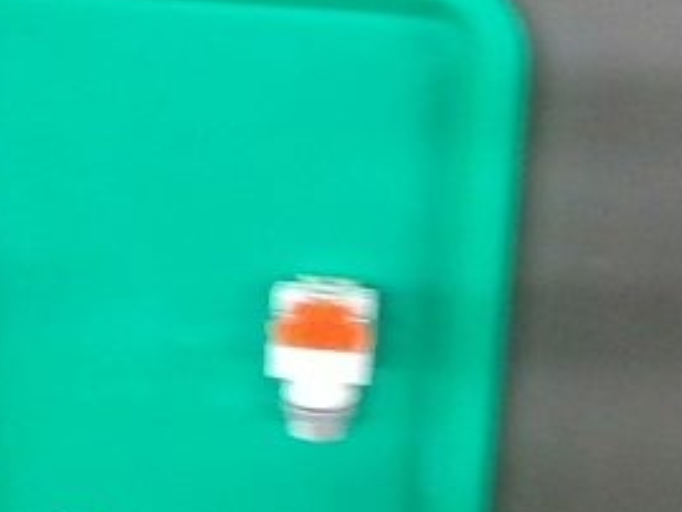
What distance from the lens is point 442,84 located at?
38.1 centimetres

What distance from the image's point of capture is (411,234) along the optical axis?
405 millimetres

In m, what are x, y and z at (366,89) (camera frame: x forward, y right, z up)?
(0.386, 0.011, 0.065)

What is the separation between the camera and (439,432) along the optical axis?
0.42m

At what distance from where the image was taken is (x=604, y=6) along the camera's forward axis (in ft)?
1.20

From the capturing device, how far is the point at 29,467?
1.522 ft

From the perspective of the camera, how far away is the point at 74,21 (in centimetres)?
39.0

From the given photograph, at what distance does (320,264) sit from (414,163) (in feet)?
0.19

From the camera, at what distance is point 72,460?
0.46m

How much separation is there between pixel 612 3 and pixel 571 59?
26mm

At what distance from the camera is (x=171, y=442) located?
0.45 meters

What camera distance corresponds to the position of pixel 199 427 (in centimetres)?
44.8

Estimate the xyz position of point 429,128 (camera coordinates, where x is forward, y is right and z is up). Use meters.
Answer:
(0.388, 0.036, 0.051)

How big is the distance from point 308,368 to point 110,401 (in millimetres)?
102

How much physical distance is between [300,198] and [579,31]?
130 millimetres

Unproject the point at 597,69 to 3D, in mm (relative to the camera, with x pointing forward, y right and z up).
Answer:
(374, 101, 73)
